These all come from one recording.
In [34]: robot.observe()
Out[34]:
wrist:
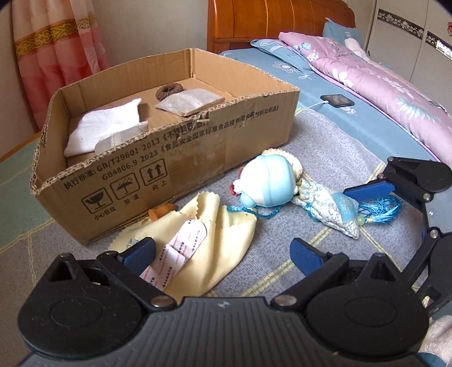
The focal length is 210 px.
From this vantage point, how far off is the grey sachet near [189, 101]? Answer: About 237 mm.
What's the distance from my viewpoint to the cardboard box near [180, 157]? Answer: About 162 mm.
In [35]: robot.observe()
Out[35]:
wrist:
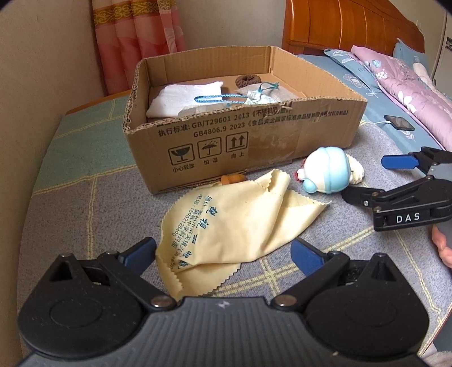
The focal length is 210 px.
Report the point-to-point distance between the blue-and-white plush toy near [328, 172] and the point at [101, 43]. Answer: About 795 mm.
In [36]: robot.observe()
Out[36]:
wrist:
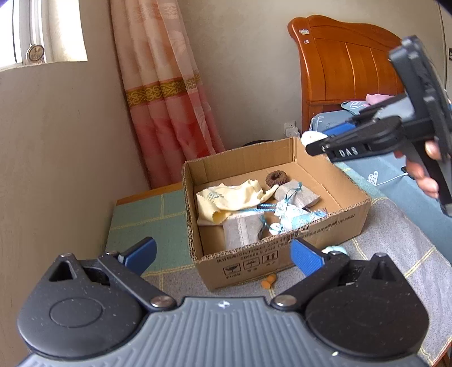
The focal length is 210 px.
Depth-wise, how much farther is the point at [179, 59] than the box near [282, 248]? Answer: About 446 mm.
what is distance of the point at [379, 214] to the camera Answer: About 314 mm.
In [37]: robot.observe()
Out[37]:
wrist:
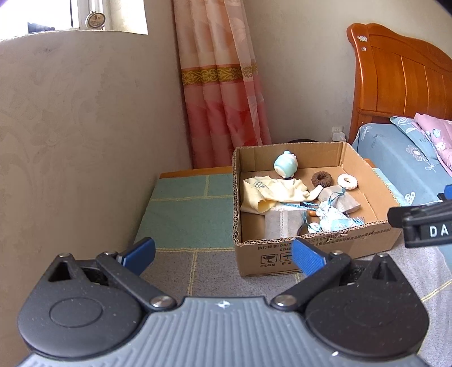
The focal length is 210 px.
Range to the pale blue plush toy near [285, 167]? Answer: About 406 mm.
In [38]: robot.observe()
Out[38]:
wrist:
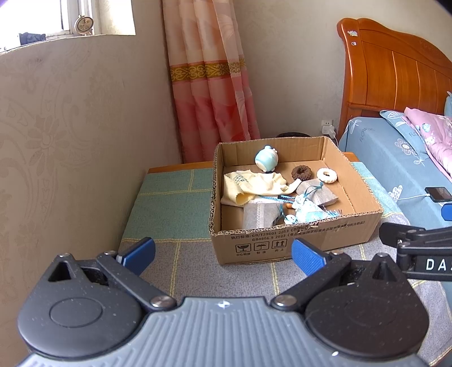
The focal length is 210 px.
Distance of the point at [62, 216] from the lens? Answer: About 228 mm.
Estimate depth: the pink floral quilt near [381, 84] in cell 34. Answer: About 624 mm.
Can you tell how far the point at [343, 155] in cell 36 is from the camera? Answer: About 173 mm.
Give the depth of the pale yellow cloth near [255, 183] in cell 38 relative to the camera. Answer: About 394 mm.
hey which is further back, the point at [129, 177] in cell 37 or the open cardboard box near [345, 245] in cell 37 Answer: The point at [129, 177] in cell 37.
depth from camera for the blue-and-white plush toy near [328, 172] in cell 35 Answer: About 176 mm.
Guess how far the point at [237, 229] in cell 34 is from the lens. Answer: About 168 mm.
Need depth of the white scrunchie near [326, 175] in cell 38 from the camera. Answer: About 415 mm.
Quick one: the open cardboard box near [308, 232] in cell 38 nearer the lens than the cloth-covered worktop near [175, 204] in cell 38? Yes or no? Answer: Yes.
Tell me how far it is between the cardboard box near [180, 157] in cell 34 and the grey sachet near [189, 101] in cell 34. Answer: About 110 mm.
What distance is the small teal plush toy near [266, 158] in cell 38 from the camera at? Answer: About 430 mm.
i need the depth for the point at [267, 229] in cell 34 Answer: About 182 mm.
